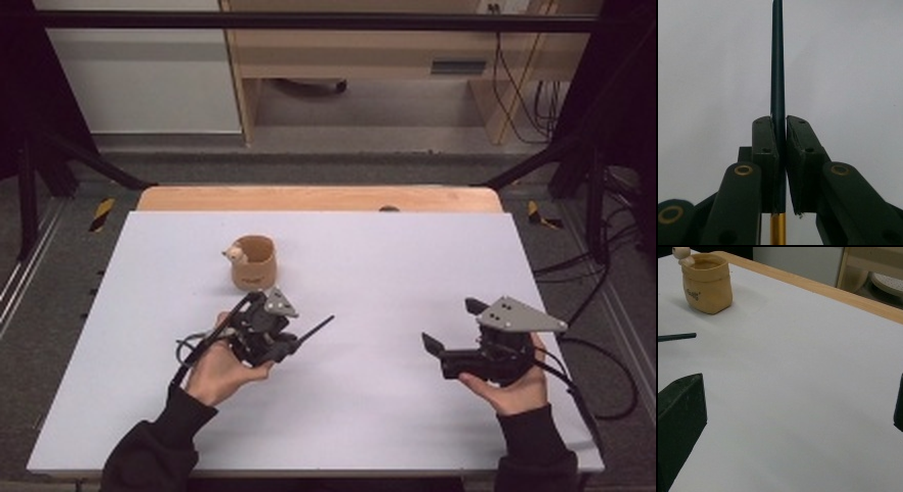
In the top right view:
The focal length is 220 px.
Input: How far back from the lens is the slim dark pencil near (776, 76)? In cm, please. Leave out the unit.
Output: 9.7
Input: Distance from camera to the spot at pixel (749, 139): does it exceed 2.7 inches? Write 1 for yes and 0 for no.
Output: 1
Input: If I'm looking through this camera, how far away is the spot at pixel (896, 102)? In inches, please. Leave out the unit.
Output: 7.1
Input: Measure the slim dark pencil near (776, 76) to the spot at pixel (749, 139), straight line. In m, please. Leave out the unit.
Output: 0.074
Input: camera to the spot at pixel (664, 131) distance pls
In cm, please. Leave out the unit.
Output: 15.5
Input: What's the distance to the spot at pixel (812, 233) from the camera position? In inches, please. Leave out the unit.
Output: 5.7
